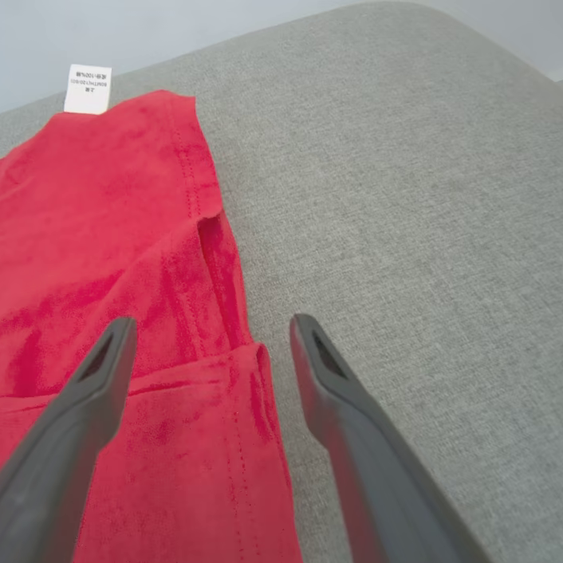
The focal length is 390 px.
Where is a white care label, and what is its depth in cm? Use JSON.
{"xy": [86, 100], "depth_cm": 23.1}
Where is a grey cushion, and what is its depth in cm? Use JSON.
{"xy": [504, 257], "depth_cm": 17.3}
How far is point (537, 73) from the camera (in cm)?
25.5
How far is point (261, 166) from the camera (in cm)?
21.9
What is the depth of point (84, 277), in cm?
19.1
